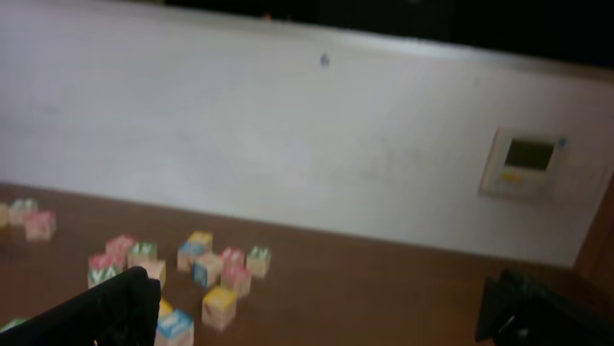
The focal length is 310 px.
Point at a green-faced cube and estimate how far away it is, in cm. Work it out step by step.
Pixel: (259, 256)
Edge pixels: (255, 276), (260, 247)
Apparent size = sqrt((260 - 255)^2 + (276 - 247)^2) = 29 px
Real size ≈ 4.3 cm
Distance = focal length * real size / apparent size = 310 * 4.3 / 29 = 46.0 cm
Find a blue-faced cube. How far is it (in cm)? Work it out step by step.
Pixel: (190, 251)
Edge pixels: (177, 268), (196, 244)
Apparent size = sqrt((196 - 177)^2 + (268 - 244)^2) = 31 px
Real size ≈ 4.4 cm
Distance = focal length * real size / apparent size = 310 * 4.4 / 31 = 44.0 cm
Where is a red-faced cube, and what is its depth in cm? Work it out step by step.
Pixel: (39, 219)
Edge pixels: (40, 211), (40, 239)
Apparent size = 239 - 211 = 28 px
Real size ≈ 4.4 cm
Distance = focal length * real size / apparent size = 310 * 4.4 / 28 = 48.7 cm
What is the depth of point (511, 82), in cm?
56.2
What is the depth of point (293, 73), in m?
0.576
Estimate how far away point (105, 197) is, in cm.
66.3
